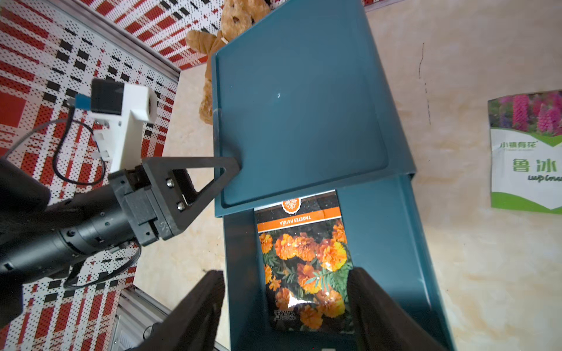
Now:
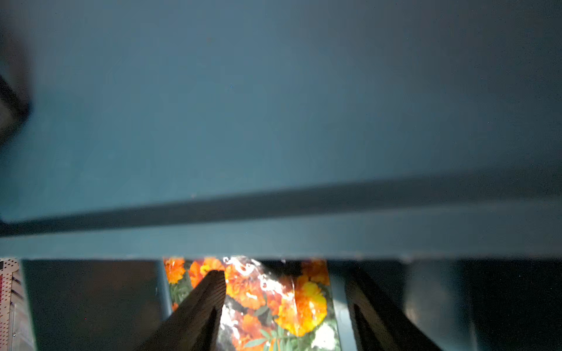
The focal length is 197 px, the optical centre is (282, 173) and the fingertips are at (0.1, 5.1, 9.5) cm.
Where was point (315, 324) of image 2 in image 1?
[341, 265]
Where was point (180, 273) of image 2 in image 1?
[270, 247]
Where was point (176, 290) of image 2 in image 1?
[268, 256]
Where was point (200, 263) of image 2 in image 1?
[281, 239]
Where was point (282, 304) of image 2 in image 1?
[323, 254]
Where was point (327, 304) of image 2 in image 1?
[346, 254]
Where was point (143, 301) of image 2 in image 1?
[247, 266]
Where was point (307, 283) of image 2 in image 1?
[335, 242]
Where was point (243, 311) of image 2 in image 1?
[304, 263]
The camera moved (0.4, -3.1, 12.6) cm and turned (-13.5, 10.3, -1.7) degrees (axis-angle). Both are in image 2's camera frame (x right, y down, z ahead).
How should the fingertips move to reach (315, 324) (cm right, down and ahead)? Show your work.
Match in image 1: (341, 265)
Lens distortion: small
Without the rotation = (341, 265) rotated by (13.5, -10.3, 1.7) degrees = (299, 212)
Parallax in y = 212 − 324 = -112 px
Pixels from centre = 212 − 173 = 39 px
Depth = (focal length × move down − pixels from centre × move ahead) ÷ parallax = (197 × (-3.1) − 39 × 12.6) ÷ (-112) = (-610.7 − 491.4) ÷ (-112) = -1102.1 ÷ (-112) = 9.8 cm
Right of the camera ≈ 1.7 cm
Down from the camera ≈ 7.1 cm
From the fingertips = (right, down, depth) − fingertips = (1.7, 7.1, 9.8) − (0.1, 5.1, 9.5) = (1.6, 2.0, 0.3) cm
Is that point where the fingertips would close? no
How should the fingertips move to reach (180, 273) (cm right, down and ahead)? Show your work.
Match in image 1: (270, 247)
Lens distortion: small
Without the rotation = (270, 247) rotated by (13.5, -10.3, 1.7) degrees = (234, 198)
Parallax in y = 198 − 273 = -75 px
Pixels from centre = 198 − 173 = 25 px
Depth = (focal length × move down − pixels from centre × move ahead) ÷ parallax = (197 × (-3.1) − 25 × 12.6) ÷ (-75) = (-610.7 − 315) ÷ (-75) = -925.7 ÷ (-75) = 12.3 cm
Right of the camera ≈ -6.4 cm
Down from the camera ≈ 5.9 cm
From the fingertips = (right, down, depth) − fingertips = (-6.4, 5.9, 12.3) − (0.1, 5.1, 9.5) = (-6.5, 0.8, 2.8) cm
Is that point where the fingertips would close? no
